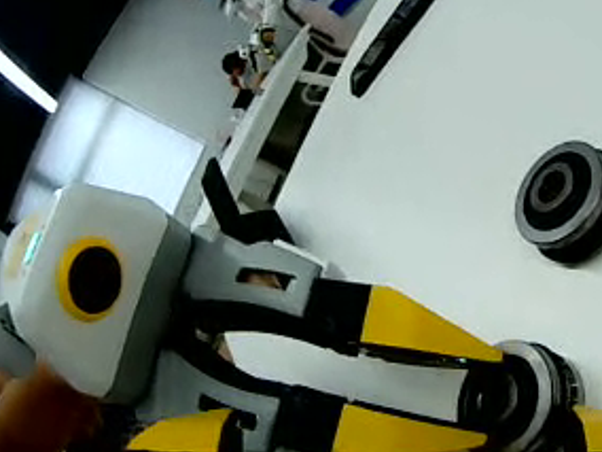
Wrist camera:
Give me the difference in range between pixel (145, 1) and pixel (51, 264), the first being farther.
368.9 centimeters

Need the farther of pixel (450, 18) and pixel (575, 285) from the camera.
Pixel (450, 18)

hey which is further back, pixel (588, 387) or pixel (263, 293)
Pixel (263, 293)

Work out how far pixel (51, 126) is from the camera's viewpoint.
374.2 centimeters

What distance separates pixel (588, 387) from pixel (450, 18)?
34.8 centimeters

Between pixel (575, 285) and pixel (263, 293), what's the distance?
11.2 centimeters

